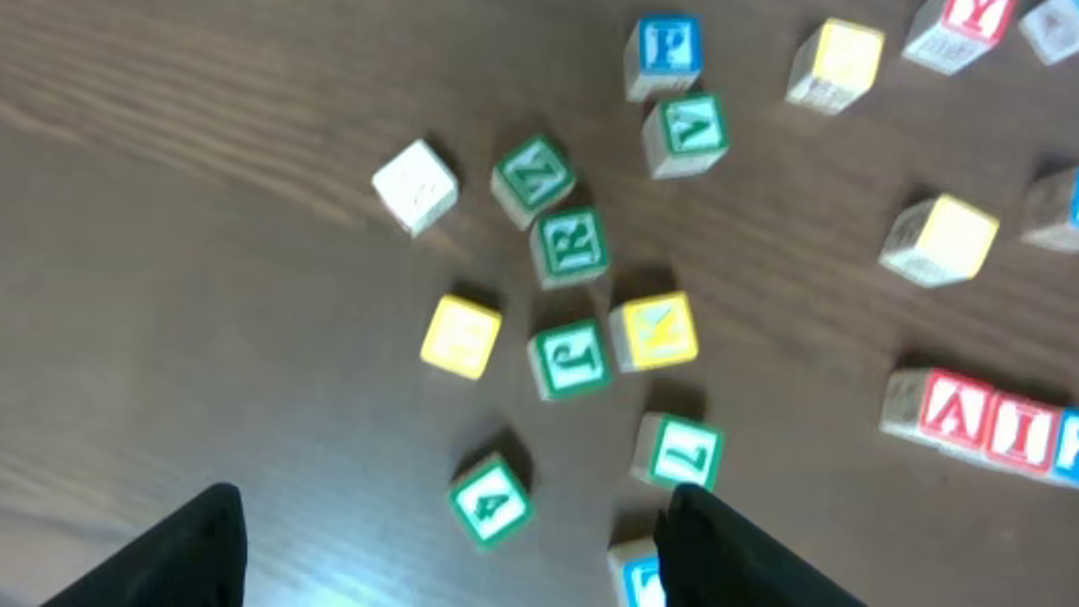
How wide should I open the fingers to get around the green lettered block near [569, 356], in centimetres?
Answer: 3.3 cm
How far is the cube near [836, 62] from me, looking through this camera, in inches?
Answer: 12.8 in
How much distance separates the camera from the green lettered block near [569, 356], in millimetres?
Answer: 305 mm
